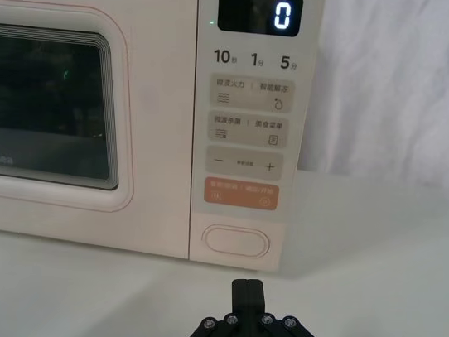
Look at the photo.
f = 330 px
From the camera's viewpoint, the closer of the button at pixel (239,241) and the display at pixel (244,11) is the display.
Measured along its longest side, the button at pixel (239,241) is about 5.7 cm.
